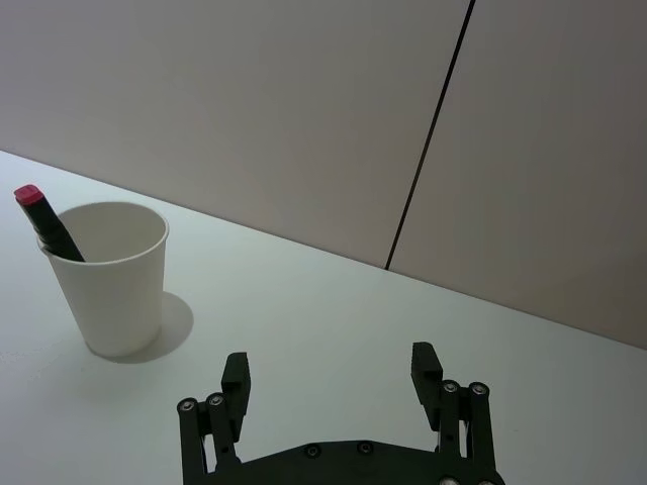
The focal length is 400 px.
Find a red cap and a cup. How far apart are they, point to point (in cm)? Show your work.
Red cap: pixel (27, 194), depth ≈ 24.1 cm
Cup: pixel (111, 290), depth ≈ 28.7 cm
Gap across the image ≈ 7.0 cm
Depth gap = 28.7 − 24.1 = 4.6 cm
Distance = √(gap across the image² + depth gap²) = √(7.0² + 4.6²) = 8.4 cm
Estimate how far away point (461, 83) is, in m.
0.376
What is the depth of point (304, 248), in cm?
52.4
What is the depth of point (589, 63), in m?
0.335
